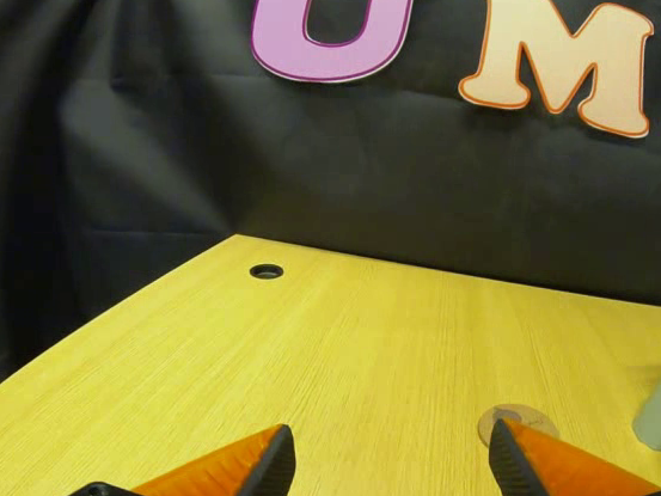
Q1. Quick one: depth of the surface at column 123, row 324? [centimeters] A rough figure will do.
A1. The depth is 40 cm.

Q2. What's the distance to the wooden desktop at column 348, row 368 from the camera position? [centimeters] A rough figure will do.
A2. About 37 cm from the camera.

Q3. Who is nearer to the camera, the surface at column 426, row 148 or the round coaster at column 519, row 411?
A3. The round coaster at column 519, row 411 is nearer the lens.

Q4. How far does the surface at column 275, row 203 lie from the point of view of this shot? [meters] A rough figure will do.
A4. 0.66 m, roughly.

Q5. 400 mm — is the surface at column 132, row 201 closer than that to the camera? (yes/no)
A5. No

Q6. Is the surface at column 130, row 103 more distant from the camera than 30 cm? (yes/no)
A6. Yes

